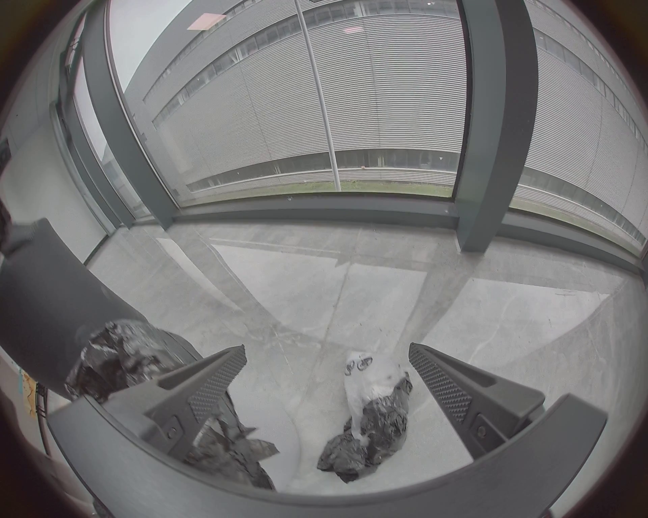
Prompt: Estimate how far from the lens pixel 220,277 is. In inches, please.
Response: Looks like 17.3in.

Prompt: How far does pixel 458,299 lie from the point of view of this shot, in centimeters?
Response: It's roughly 25.7cm from the lens.

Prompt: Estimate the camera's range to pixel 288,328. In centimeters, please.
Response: 30.4cm or so.

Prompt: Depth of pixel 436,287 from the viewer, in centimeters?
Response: It's about 28.4cm away.

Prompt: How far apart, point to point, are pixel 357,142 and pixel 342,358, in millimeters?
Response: approx 468mm

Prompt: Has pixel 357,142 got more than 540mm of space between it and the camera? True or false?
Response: false

